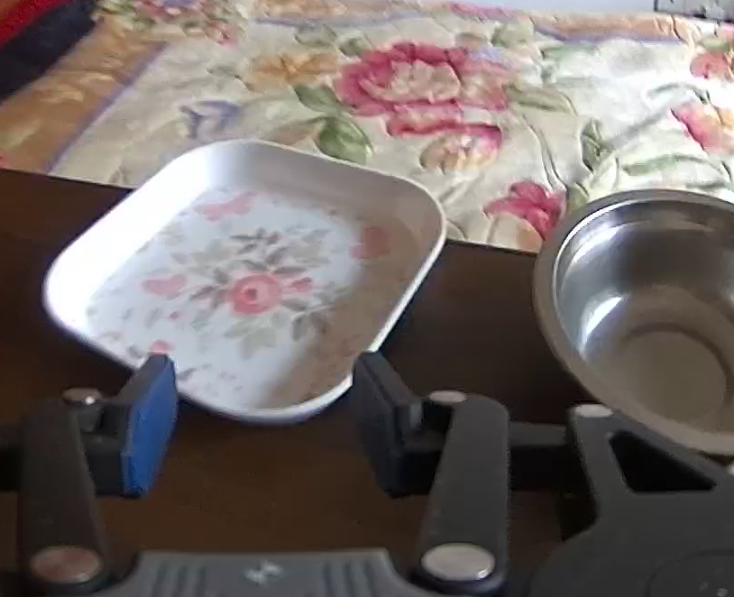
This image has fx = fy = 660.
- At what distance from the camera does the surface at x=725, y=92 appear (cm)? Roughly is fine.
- 91 centimeters
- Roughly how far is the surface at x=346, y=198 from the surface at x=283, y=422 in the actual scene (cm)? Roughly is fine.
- 13 centimeters
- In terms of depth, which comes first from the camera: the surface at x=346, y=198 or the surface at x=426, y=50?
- the surface at x=346, y=198
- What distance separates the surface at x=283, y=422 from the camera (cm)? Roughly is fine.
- 24 centimeters
